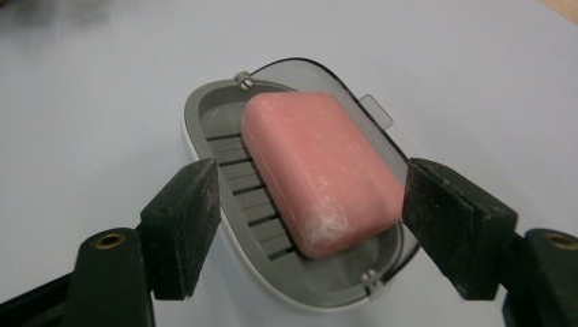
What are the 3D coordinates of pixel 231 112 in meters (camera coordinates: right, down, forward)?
(-0.032, -0.028, 0.164)

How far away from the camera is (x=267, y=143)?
0.427ft

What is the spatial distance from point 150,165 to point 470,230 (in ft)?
0.617

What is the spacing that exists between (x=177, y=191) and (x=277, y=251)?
66 millimetres

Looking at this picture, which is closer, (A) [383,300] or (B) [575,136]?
(A) [383,300]

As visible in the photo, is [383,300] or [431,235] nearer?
[431,235]

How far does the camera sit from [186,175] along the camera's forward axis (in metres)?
0.084

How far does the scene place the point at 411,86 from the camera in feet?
0.720

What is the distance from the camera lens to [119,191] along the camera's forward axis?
190 mm

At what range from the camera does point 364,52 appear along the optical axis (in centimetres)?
23.9

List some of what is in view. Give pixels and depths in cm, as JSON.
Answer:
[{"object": "grey slatted soap dish", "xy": [206, 115], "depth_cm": 15.9}]

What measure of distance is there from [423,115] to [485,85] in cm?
5.7

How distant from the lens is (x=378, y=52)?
23.8 centimetres

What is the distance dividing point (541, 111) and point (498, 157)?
0.179 ft

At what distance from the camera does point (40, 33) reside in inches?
10.88

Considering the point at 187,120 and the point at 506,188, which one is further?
the point at 506,188

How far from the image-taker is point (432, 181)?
0.270ft

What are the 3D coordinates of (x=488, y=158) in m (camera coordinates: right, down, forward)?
(0.127, -0.003, 0.187)
